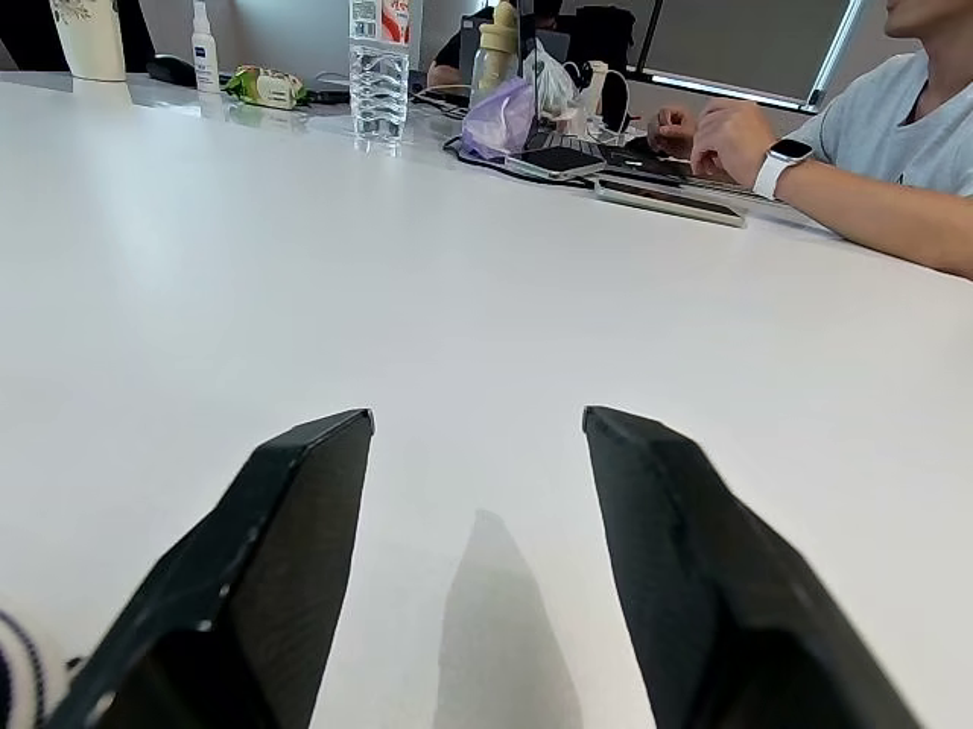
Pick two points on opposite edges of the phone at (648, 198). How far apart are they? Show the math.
Actual size ~ 16.4 cm
Opposite edges: (596, 188), (744, 218)
Size in the image = sqrt((744 - 596)**2 + (218 - 188)**2) = 151 px
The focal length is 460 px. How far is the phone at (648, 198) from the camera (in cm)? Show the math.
Depth = focal length * actual size / size in the image = 460 * 16.4 / 151 = 50.0 cm
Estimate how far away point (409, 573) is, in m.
0.105
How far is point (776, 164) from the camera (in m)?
0.549
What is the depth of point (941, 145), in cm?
58.7
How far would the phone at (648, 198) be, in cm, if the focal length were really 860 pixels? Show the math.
Depth = focal length * actual size / size in the image = 860 * 16.4 / 151 = 93.4 cm
